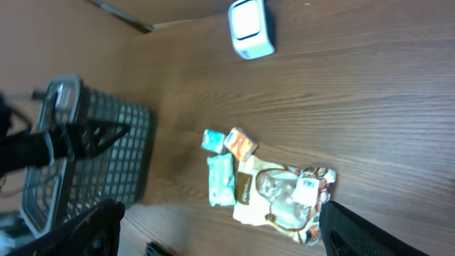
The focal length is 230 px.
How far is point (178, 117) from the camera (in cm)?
75.3
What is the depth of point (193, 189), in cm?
66.0
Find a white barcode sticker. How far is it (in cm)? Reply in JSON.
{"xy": [306, 191], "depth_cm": 43.8}
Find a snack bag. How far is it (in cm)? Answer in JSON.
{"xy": [283, 192], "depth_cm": 47.1}
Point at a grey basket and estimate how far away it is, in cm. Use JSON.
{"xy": [100, 178], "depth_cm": 65.5}
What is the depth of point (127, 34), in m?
1.08
